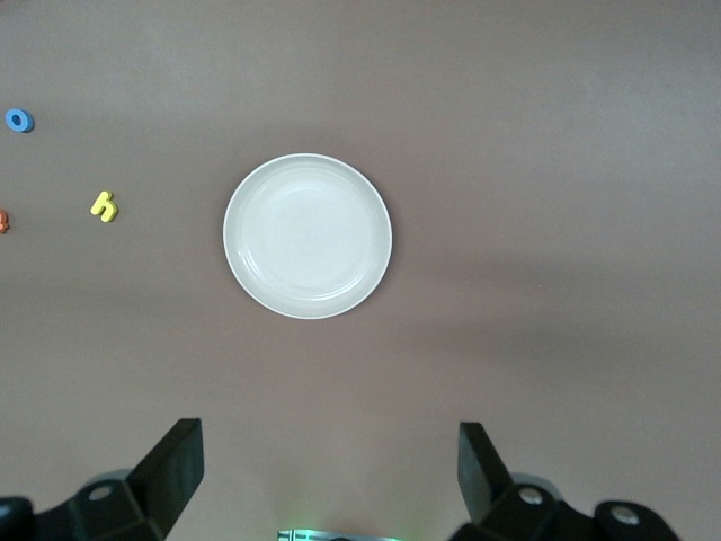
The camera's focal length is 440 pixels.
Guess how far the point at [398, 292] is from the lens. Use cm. 55.7
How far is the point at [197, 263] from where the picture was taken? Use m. 0.549
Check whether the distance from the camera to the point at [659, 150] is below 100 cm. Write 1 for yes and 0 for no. 1
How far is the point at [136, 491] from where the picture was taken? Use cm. 11.2
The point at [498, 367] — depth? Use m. 0.585
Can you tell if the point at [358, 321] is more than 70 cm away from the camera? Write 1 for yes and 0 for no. 0
